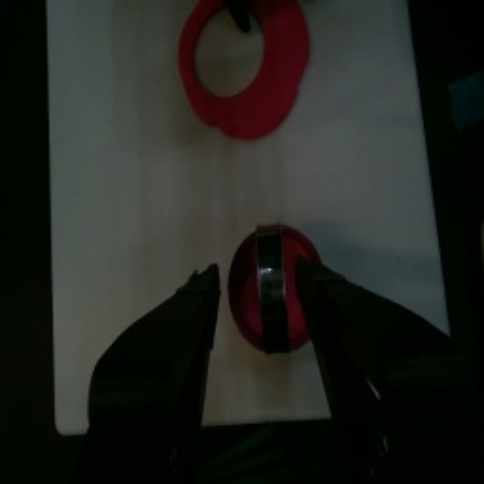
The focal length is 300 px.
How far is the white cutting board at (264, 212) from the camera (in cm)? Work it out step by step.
True size ~ 27.2 cm
Opposite edges: (51, 216), (431, 209)
Size in the image = sqrt((431 - 51)**2 + (216 - 209)**2) = 380 px
Distance from the camera = focal length * true size / size in the image = 300 * 27.2 / 380 = 21.5 cm
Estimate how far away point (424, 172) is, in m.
0.194
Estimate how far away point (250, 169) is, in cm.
20.8
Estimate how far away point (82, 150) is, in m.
0.226
